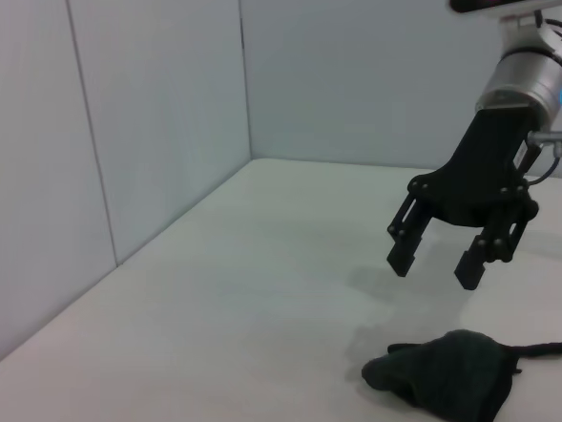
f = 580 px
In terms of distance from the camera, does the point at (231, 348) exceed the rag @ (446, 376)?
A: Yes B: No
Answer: A
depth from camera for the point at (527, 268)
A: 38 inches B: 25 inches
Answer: B
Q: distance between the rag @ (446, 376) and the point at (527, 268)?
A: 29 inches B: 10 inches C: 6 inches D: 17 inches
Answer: B
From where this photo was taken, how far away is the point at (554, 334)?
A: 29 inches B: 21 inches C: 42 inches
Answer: B
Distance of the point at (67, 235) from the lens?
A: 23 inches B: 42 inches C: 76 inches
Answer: A
